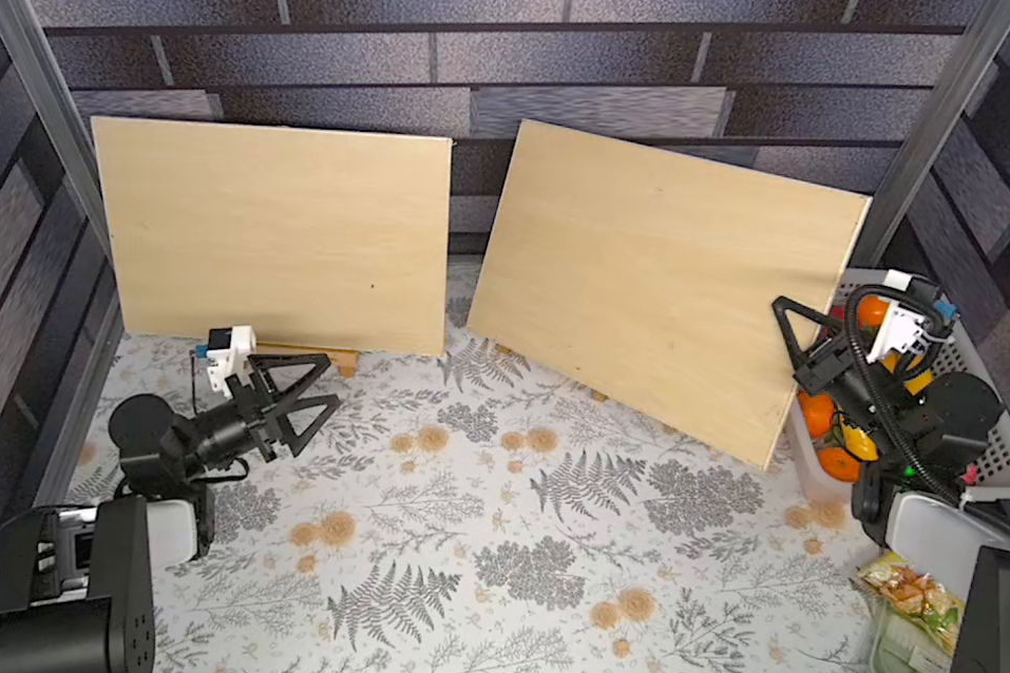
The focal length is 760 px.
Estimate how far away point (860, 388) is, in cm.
73.6
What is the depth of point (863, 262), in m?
1.253
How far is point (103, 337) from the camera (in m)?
1.202
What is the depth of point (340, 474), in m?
0.996
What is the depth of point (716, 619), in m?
0.876
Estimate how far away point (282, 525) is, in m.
0.945
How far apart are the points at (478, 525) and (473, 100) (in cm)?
57.4
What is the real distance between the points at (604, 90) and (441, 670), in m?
0.762
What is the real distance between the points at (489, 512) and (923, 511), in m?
0.482
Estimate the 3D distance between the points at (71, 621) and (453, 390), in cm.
65.8
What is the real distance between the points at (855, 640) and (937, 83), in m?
0.726
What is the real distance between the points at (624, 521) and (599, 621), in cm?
13.2
